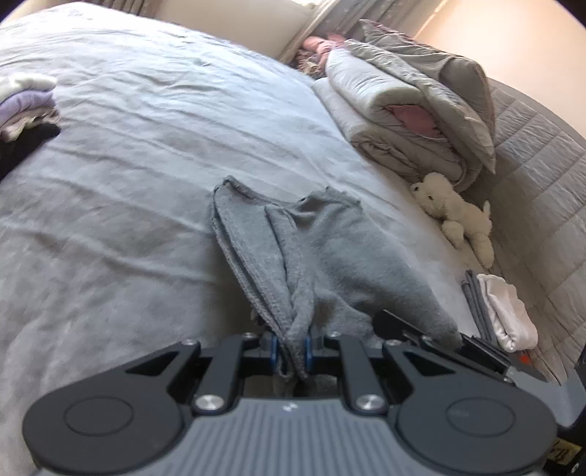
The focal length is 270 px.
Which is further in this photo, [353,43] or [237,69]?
[353,43]

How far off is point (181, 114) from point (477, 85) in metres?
0.807

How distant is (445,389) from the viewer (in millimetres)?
61

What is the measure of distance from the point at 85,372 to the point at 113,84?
44.1cm

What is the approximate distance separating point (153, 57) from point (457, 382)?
76.3 centimetres

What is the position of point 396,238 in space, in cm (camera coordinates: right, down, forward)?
(18.7, -3.4, 45.4)

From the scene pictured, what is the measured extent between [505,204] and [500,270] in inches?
10.10

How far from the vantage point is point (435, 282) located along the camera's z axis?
44.1 cm

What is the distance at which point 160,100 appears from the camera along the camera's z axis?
1.155 ft

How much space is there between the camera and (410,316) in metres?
0.179

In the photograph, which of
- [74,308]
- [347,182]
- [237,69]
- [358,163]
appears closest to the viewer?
[74,308]

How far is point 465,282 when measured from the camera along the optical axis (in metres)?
0.492

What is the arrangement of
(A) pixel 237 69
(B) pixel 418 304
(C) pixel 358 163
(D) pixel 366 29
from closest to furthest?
(B) pixel 418 304, (C) pixel 358 163, (A) pixel 237 69, (D) pixel 366 29

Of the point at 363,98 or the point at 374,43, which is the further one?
the point at 374,43

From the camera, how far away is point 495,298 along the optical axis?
43.0cm

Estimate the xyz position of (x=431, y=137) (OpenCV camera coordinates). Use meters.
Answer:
(0.412, -0.349, 0.663)

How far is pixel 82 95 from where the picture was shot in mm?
259

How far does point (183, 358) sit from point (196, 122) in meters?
0.378

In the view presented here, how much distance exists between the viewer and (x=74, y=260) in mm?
153

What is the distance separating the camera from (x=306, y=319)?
144 millimetres

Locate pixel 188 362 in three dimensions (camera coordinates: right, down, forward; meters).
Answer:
(-0.033, 0.034, 0.081)

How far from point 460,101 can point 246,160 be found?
2.016ft
